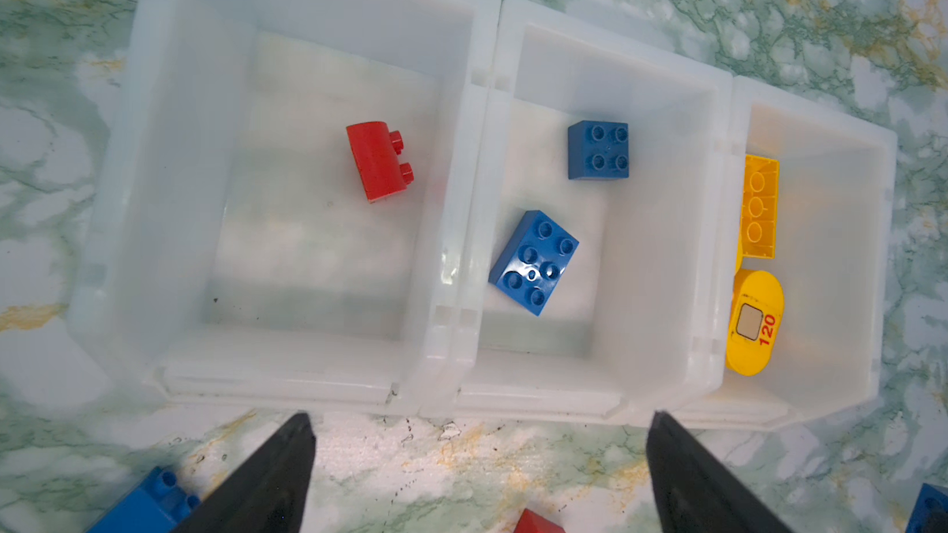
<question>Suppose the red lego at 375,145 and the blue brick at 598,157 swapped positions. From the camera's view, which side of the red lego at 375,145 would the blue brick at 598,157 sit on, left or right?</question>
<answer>Left</answer>
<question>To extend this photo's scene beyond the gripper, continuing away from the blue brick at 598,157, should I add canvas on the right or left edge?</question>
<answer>Left</answer>
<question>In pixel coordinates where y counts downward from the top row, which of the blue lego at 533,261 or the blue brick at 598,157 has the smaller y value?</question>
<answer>The blue brick</answer>
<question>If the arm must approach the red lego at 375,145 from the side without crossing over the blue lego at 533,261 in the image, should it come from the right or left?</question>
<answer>Left</answer>
